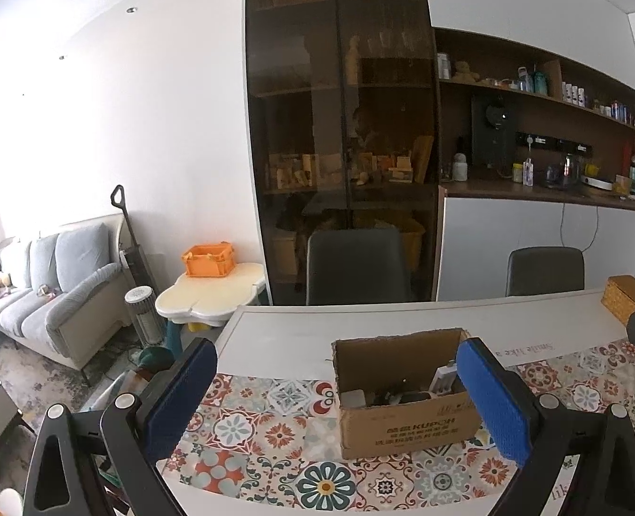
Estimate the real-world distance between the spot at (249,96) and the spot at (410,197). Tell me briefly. Somewhere around 0.90 metres.
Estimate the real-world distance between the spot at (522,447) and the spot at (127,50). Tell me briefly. Somewhere around 2.54 metres.
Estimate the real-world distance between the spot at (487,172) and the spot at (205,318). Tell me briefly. Somewhere around 1.65 metres.
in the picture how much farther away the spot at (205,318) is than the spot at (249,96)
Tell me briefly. Around 0.18 metres deeper.
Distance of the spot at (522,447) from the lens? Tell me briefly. Depth: 0.05 metres.
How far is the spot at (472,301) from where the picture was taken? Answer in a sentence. I'd say 0.78 metres.
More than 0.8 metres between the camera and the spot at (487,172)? Yep.
